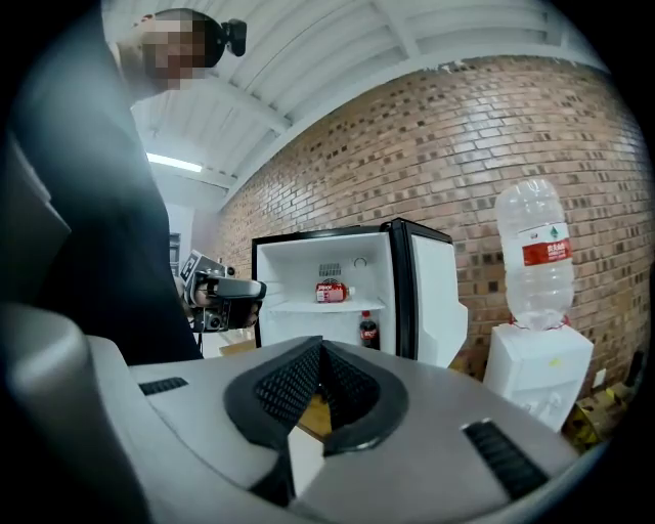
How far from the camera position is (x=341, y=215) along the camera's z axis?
0.98m

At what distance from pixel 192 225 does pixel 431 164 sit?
3268 millimetres

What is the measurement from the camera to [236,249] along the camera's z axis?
2.03 meters

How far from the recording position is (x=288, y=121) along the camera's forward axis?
142.5 cm

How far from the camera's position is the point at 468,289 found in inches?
21.43

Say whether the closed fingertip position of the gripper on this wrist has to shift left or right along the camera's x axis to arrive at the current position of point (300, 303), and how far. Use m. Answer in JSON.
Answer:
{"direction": "left", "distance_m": 0.092}

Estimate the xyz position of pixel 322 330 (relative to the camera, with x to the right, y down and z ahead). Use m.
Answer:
(-0.016, 0.299, 0.608)

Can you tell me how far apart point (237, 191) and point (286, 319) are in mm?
2410

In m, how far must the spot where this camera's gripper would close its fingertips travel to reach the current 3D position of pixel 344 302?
0.46

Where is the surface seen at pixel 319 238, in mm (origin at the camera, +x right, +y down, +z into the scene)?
(-20, -56, 437)

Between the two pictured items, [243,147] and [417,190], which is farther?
[243,147]

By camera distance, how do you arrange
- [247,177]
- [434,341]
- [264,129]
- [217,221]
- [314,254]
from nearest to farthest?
[434,341], [314,254], [264,129], [247,177], [217,221]

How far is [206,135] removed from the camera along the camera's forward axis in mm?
1360

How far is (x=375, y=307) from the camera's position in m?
0.42

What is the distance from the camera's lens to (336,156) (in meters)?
1.01

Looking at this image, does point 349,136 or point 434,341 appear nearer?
point 434,341

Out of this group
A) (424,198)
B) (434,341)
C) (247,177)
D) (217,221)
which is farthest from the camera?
(217,221)

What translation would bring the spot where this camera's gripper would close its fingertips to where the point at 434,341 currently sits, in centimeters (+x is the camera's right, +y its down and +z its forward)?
(28.4, 16.0, 21.3)

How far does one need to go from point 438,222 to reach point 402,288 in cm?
51.2

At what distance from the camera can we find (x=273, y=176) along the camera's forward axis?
59.24 inches

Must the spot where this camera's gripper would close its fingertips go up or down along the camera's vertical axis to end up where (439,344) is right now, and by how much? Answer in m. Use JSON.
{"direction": "down", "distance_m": 0.184}

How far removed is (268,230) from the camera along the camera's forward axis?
149.8cm

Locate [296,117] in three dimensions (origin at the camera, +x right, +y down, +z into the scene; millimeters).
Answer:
(-348, -1625, 1382)

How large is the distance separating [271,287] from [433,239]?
57.0cm

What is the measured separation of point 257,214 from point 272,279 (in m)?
1.42

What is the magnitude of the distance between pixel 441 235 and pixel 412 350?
1.336 feet

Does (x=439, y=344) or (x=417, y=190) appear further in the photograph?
(x=417, y=190)
